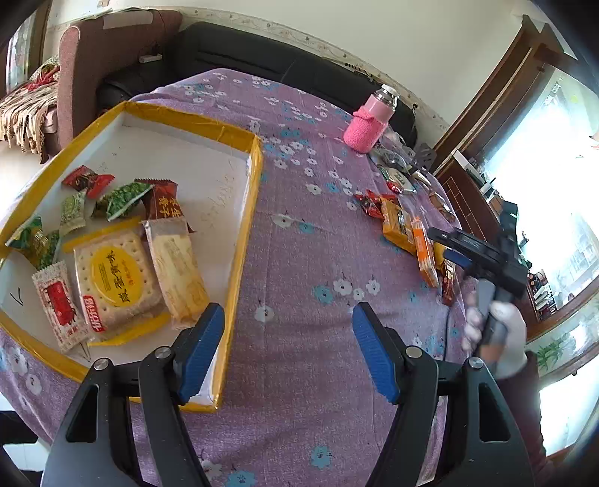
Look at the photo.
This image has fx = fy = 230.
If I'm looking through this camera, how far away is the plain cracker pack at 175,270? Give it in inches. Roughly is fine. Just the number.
6

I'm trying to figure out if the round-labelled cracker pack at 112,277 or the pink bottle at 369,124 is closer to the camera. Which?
round-labelled cracker pack

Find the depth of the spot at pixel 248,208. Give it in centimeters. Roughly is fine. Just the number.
22

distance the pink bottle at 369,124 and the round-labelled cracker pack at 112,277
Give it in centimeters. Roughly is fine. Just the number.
55

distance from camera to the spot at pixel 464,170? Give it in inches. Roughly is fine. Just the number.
42

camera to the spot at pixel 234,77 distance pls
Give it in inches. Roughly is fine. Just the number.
21

